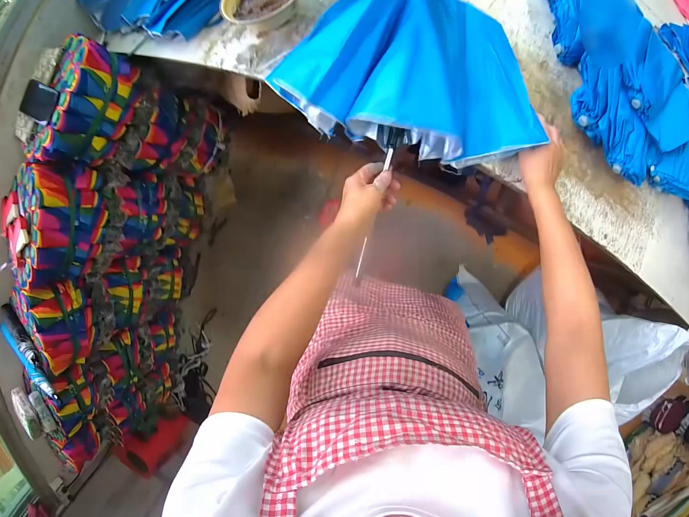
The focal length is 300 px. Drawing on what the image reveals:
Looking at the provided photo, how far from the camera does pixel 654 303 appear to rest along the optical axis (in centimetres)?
102.3

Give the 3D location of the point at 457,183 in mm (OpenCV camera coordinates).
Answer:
(452, -307, 1135)

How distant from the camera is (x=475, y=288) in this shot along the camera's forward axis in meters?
1.142

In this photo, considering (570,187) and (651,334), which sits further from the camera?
(651,334)

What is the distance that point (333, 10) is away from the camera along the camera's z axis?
0.347 m

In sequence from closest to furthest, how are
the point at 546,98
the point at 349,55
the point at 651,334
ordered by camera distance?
the point at 349,55 < the point at 546,98 < the point at 651,334

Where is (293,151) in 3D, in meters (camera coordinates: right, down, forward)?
(-0.207, -0.417, 1.129)

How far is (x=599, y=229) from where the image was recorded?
0.430 meters

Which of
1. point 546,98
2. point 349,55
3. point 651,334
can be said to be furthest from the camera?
point 651,334

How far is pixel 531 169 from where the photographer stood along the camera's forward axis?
0.361 meters

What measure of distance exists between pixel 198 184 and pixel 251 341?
106.8 cm

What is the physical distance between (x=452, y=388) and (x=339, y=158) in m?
1.005

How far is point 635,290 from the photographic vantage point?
1.114m

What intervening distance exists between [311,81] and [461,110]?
0.725 ft

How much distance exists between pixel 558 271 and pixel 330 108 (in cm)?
36.6

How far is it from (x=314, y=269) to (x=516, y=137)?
0.329 meters

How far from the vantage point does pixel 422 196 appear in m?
1.164

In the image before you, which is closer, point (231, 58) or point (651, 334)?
point (231, 58)

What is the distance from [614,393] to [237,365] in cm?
107.3

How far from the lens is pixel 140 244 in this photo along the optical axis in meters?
0.810

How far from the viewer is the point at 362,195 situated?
39.5 centimetres

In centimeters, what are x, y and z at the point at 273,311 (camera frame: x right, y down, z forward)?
(-8.2, 6.0, 33.4)

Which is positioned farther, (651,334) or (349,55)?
(651,334)
